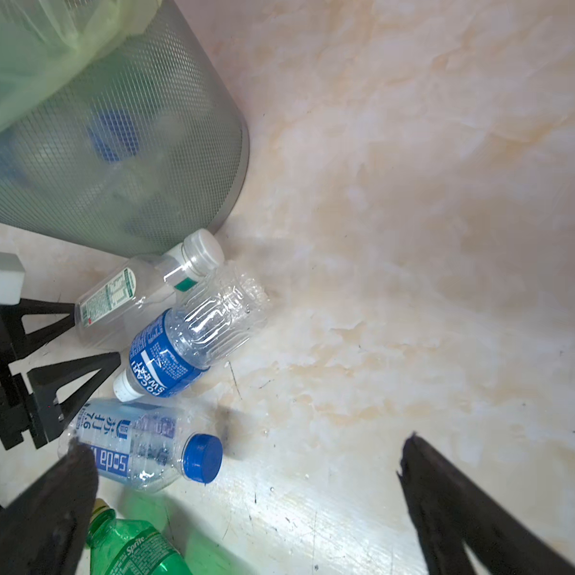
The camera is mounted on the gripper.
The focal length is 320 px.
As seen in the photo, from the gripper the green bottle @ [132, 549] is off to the left.
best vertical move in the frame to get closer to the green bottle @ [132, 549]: down
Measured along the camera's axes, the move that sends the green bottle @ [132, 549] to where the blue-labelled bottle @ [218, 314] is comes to 0.06 metres right, 0.16 metres up and 0.02 metres forward.
